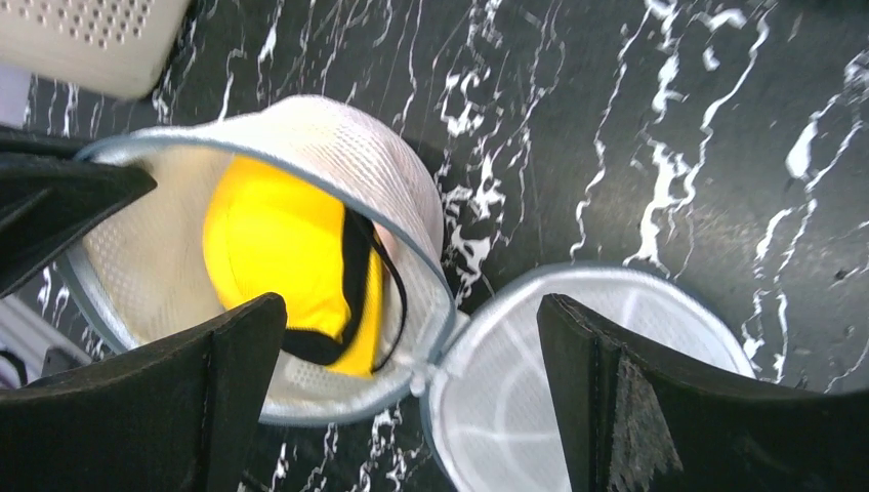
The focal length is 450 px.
Is my end effector aligned on the bra @ (272, 236) inside 4 centimetres? (yes/no)
=> No.
Could you work out how far sideways the hand has to go to line up with the laundry bag @ (379, 164)? [cm] Digits only. Count right as positive.
=> -1.6
How far is it, along the gripper's heading, from the fingertips to the laundry bag @ (379, 164)? [cm] Digits only.
=> 7.9
